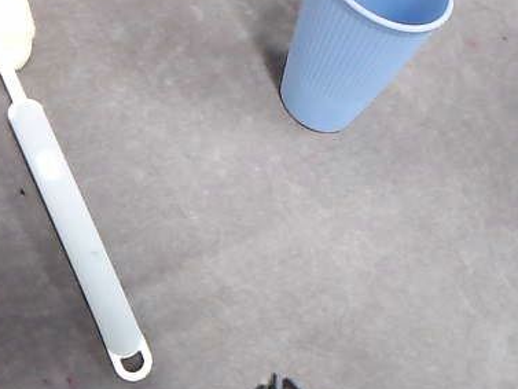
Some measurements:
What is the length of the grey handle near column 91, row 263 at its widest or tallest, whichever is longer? It comes to about 6.6 inches.
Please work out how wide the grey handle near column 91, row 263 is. roughly 0.7 inches
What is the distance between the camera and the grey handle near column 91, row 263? Close to 12.8 inches.
